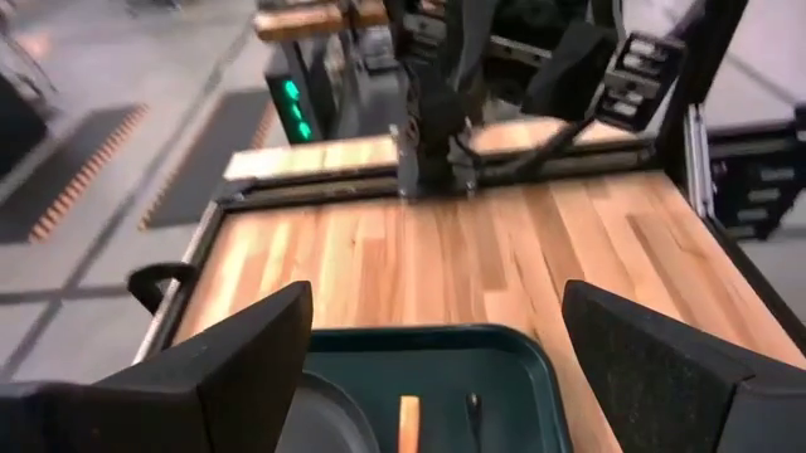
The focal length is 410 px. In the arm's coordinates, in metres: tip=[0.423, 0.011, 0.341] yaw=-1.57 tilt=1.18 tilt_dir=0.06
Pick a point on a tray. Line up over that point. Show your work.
Tray: pixel (437, 364)
Where the gripper would land: below the image
Offset right in the image ≈ -0.025 m
Offset up in the image ≈ 0.169 m
Image right, in the arm's axes = (cos(yaw), sin(yaw)) = (cos(-1.57), sin(-1.57)) = (0.001, -1.000)
Image up, in the arm's axes = (-sin(yaw), cos(yaw)) = (1.000, 0.001)
Move = offset right × image right + offset up × image up = -0.025 × (0.001, -1.000) + 0.169 × (1.000, 0.001) = (0.169, 0.025) m
New position = tip + move = (0.423, 0.011) + (0.169, 0.025) = (0.592, 0.036) m
Length of the move = √(0.169² + 0.025²) = 0.171 m
Lined up before the move (within 0.02 m)? 0.171 ≥ 0.02, so no
